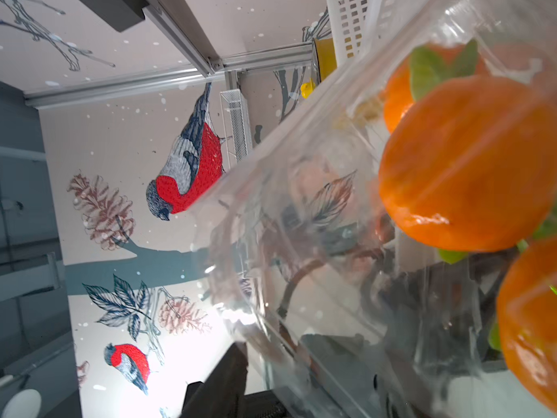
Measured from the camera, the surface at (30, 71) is 0.761 meters away.
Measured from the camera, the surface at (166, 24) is 0.561 meters away.
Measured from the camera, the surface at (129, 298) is 0.886 meters away.
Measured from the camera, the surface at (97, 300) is 0.900 meters away.
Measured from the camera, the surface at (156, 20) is 0.540 meters away.
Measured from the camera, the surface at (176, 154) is 0.842 meters away.
